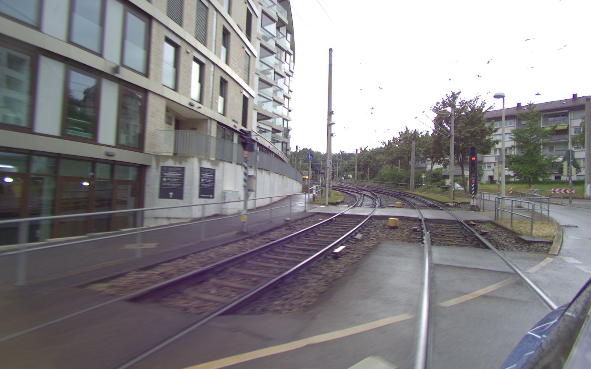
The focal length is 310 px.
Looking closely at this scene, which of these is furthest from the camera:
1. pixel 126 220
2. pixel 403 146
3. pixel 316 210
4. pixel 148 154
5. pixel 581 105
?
pixel 581 105

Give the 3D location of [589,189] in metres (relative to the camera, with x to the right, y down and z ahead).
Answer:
(33.58, 0.96, 34.37)

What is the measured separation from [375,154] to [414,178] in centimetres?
3263

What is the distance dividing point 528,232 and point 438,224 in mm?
3422

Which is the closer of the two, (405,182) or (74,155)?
(74,155)

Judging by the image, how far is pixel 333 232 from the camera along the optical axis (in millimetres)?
10391

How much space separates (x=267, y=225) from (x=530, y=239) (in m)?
7.57

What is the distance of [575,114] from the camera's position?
54775 millimetres

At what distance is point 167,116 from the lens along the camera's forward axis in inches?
559

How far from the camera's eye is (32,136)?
8.62m

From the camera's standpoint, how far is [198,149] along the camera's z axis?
1252cm

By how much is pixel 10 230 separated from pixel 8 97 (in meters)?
4.11

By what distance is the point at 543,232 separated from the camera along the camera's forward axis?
349 inches

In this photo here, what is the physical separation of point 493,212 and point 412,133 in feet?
119

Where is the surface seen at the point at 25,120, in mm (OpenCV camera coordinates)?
(-7553, -1644, 8669)

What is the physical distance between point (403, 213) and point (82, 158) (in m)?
13.0

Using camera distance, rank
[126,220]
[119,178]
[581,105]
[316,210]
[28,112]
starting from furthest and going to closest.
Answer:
1. [581,105]
2. [316,210]
3. [126,220]
4. [119,178]
5. [28,112]

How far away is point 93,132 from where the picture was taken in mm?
10291

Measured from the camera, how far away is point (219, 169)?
13.7 m

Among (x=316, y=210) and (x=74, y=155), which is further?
(x=316, y=210)

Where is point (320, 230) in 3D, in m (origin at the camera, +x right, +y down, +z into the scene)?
(0.99, 1.67, 10.58)

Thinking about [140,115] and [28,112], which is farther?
[140,115]

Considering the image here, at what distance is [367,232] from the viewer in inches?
404
